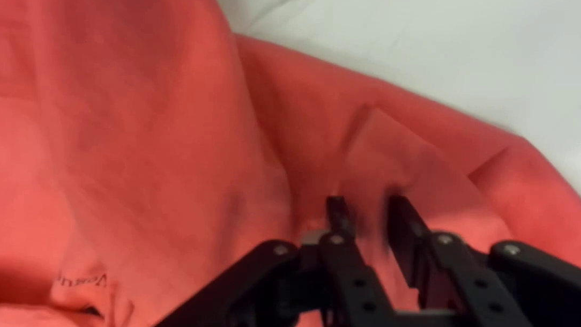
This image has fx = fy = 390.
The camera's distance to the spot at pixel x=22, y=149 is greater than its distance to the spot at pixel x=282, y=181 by 1.0 inches.
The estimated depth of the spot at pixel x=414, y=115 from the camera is 6.7 inches.
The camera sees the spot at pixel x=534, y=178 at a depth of 6.7 inches.
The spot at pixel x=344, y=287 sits 3.7 inches from the camera.
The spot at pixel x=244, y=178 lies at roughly 6.4 inches from the camera.
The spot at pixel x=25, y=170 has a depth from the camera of 8.0 inches.
